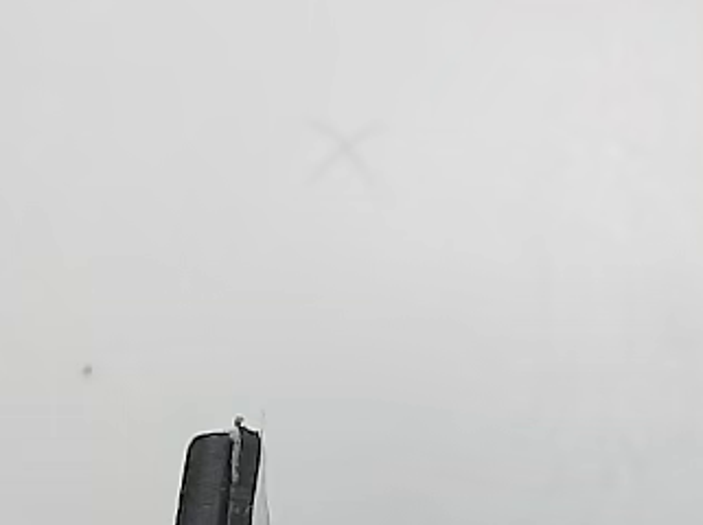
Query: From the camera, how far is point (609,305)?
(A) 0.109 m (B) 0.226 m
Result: B
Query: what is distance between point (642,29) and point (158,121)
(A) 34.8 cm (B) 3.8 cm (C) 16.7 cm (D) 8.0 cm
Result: D
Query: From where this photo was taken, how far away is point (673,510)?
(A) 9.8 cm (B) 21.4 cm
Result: B
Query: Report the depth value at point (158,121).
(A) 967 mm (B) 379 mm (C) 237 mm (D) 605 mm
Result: C
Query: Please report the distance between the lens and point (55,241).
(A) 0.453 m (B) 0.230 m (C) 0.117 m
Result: B
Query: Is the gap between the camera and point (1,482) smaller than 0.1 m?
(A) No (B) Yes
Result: A
